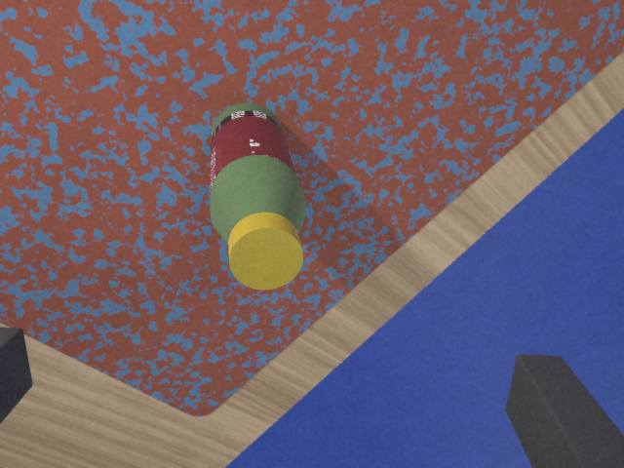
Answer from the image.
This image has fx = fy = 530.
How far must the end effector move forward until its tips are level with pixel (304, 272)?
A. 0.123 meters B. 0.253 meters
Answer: B. 0.253 meters
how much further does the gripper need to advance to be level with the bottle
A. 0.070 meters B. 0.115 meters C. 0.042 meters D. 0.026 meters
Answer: B. 0.115 meters
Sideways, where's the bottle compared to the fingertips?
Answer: Left: 0.017 meters
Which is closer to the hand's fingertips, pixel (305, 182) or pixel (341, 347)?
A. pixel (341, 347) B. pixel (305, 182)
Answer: B. pixel (305, 182)
